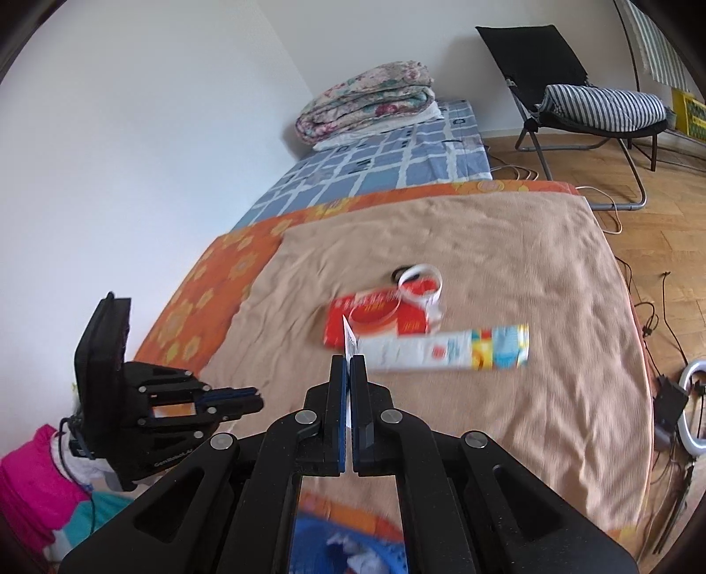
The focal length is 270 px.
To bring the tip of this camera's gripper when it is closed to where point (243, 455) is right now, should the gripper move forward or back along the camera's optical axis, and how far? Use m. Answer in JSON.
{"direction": "back", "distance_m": 0.063}

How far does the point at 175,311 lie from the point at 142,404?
0.687 meters

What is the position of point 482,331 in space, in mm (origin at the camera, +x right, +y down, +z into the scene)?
(145, 41, 265)

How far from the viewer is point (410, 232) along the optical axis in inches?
18.32

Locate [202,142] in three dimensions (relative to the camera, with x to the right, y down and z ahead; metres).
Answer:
(-0.624, -0.651, 0.920)

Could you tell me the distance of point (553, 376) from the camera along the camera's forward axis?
215 millimetres

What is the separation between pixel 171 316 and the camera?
728 mm

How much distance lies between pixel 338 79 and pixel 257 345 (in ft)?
5.977

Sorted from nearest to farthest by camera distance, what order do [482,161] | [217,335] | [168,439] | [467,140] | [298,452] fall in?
[298,452], [168,439], [217,335], [482,161], [467,140]

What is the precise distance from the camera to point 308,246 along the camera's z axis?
1.840 feet

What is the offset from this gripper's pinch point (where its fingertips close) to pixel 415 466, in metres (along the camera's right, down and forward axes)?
(0.016, 0.007, -0.073)

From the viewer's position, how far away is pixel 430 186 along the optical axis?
57.9cm

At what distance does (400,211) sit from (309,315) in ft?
0.894

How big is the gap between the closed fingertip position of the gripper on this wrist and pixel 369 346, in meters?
0.196

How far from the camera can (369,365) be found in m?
0.313

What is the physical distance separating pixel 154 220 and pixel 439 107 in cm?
151.5

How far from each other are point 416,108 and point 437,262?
105.9cm

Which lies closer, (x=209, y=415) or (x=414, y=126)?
(x=209, y=415)

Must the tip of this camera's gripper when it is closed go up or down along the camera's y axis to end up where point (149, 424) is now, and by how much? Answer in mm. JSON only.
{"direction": "down", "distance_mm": 63}

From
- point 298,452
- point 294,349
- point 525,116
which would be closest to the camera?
point 298,452

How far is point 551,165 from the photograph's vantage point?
0.961 metres

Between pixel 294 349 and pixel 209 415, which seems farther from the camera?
pixel 294 349

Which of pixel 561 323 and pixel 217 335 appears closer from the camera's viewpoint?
pixel 561 323

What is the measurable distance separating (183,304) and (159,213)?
1.260 ft

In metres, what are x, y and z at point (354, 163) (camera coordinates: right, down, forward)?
(0.030, -0.502, 0.965)

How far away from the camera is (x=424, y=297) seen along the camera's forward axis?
32.7 cm

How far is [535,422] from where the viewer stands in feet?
0.639
